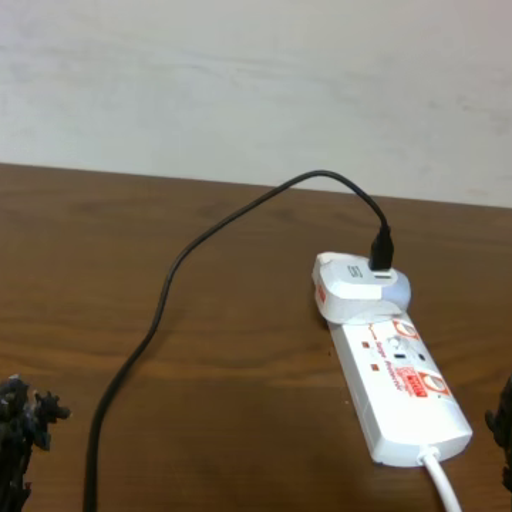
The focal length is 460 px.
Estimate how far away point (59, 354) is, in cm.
32.4
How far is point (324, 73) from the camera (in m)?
0.558
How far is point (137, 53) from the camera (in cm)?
53.3
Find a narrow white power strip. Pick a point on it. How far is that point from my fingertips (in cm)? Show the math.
Where the fingertips would meet: pixel (255, 423), depth ≈ 9.5 cm
Narrow white power strip: pixel (417, 428), depth ≈ 27.4 cm
Ahead = object depth - fingertip depth = 27.4 - 9.5 = 17.9 cm
Right of the fingertips ≈ 9.6 cm
Down from the fingertips ≈ 6.9 cm
Total distance = √(ahead² + right² + down²) = √(17.9² + 9.6² + 6.9²) = 21.5 cm
